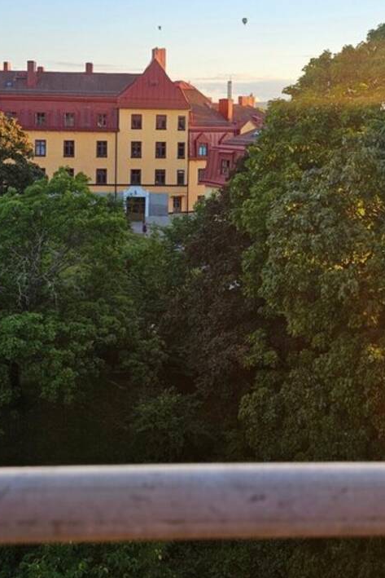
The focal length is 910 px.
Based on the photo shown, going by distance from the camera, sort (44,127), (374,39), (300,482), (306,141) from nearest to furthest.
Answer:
(300,482) < (306,141) < (374,39) < (44,127)

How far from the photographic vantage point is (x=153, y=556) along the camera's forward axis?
1264 cm

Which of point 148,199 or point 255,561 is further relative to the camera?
point 148,199

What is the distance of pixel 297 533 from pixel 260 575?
12.7m

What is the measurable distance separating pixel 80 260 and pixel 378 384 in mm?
8660

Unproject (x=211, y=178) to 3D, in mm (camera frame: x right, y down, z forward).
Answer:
(906, -5319, 44102)

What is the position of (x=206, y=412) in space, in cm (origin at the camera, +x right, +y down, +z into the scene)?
(29, 256, 1906)

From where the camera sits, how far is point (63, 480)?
1561 mm

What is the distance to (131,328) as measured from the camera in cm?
1949

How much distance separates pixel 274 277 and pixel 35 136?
1518 inches

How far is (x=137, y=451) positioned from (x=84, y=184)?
5697mm

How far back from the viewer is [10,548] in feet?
44.3

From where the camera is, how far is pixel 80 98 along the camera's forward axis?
50903 mm

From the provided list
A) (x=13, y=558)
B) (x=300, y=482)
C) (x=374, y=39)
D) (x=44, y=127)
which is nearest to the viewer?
(x=300, y=482)

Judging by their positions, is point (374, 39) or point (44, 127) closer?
point (374, 39)

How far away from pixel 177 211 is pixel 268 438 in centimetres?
3918

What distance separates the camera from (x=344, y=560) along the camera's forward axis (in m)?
12.8

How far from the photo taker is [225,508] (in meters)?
1.58

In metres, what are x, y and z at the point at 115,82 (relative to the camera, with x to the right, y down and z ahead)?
(-4.45, -11.98, 52.91)

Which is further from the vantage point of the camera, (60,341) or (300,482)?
(60,341)

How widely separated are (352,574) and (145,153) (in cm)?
4128

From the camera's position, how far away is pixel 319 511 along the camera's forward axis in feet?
5.22

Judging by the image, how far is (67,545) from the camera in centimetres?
1180
